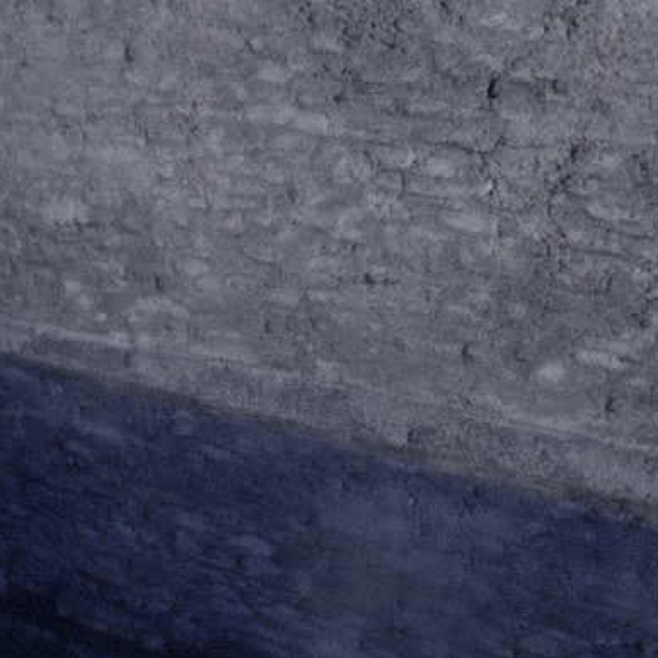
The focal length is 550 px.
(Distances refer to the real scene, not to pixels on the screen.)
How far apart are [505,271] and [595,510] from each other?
1.16 m

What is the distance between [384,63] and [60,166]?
1.73 metres

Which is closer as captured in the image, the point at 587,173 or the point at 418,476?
the point at 587,173

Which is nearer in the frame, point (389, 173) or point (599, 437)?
point (389, 173)

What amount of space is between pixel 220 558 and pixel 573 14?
330 centimetres

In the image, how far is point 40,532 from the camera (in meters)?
3.79

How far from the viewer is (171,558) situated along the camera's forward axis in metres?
3.54

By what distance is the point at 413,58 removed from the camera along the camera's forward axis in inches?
86.2

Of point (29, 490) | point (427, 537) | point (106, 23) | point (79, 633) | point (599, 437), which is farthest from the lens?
point (79, 633)

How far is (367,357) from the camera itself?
2776 mm

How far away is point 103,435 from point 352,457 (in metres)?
1.53

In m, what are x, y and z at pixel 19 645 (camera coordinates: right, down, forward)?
(-2.29, 2.32, 3.85)

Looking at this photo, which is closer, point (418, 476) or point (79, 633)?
point (418, 476)

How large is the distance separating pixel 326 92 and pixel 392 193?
0.51 metres

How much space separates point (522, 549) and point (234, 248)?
205 cm

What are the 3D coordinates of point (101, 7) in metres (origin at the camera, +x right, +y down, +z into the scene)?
(-1.05, -1.47, 2.36)

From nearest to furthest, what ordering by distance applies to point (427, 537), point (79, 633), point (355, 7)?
point (355, 7), point (427, 537), point (79, 633)

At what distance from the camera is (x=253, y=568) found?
11.1 ft

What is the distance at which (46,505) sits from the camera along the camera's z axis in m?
3.63

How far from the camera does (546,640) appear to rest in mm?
3055

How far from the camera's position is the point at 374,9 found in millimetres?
2146

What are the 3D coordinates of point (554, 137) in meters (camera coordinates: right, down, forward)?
(0.86, -0.75, 2.20)

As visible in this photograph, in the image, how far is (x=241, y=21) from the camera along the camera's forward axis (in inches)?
89.0
